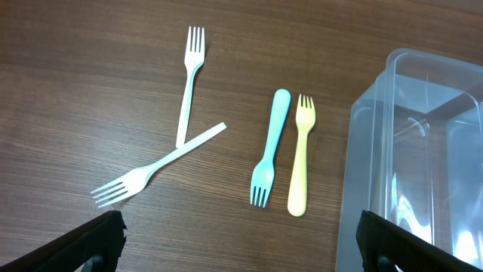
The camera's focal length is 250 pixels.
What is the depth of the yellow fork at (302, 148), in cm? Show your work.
Actual size ≈ 15.8 cm
Edges: (296, 216), (307, 96)
Size in pixels = sqrt((307 - 296)^2 + (216 - 96)^2) = 121 px
Depth = focal length * actual size / size in pixels = 250 * 15.8 / 121 = 32.6 cm
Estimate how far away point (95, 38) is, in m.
0.343
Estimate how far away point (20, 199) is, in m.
0.268
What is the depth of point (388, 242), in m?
0.076
